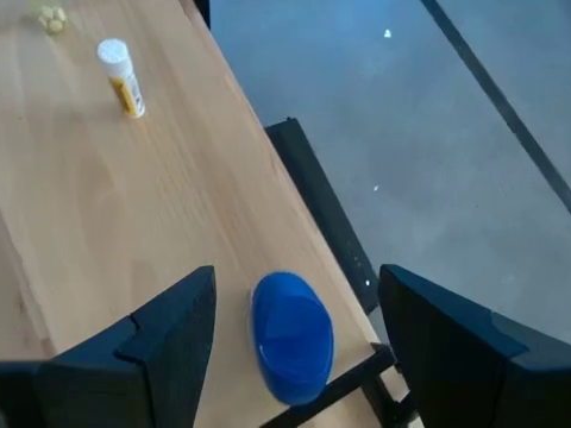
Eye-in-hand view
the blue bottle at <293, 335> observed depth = 0.19 metres
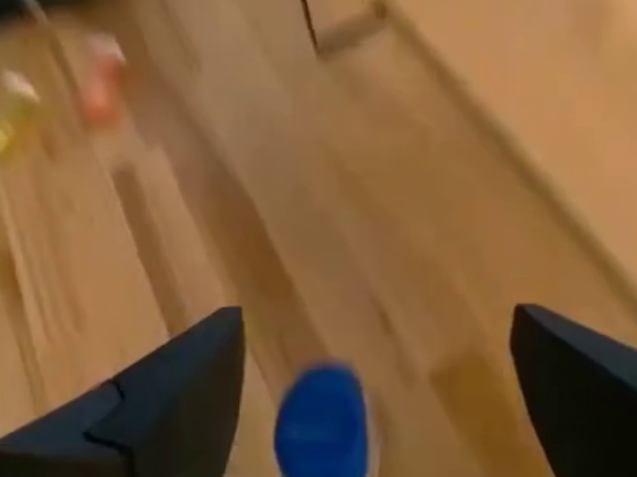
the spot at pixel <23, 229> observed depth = 0.42 metres
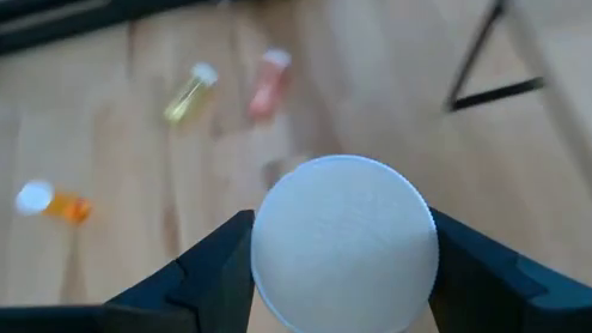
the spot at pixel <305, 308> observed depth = 0.09 metres
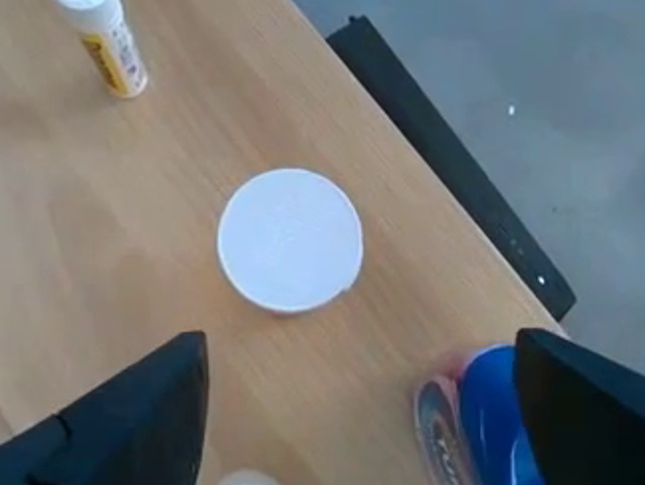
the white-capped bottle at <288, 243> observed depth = 0.20 metres
